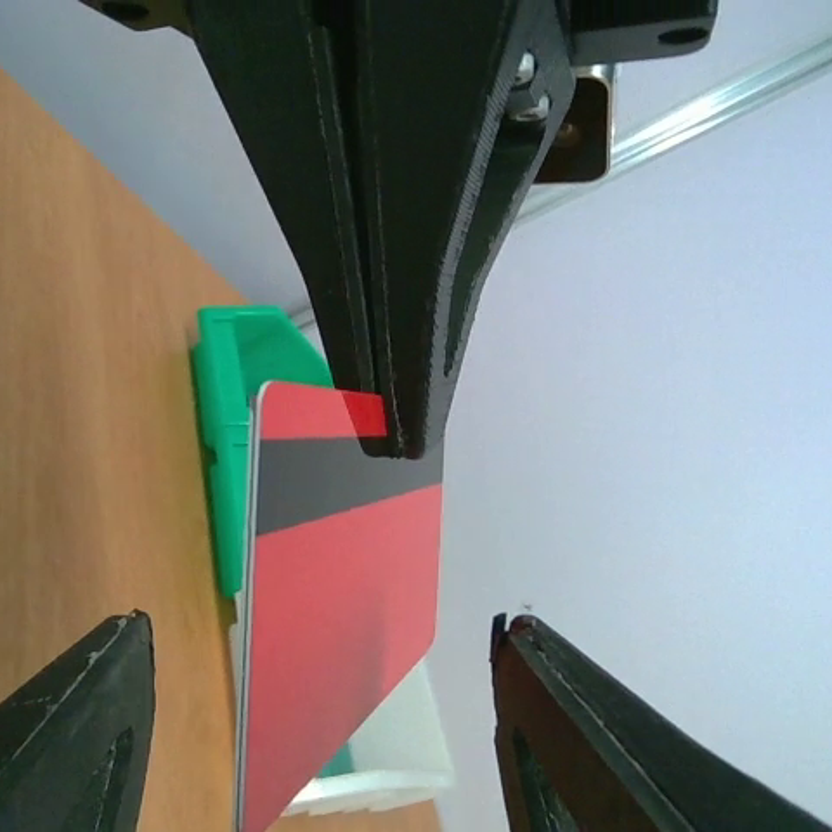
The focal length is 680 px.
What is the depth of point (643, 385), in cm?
68.6
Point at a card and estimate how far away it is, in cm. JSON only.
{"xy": [344, 527], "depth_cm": 10.0}
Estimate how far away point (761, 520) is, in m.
0.597
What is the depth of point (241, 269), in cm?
81.0
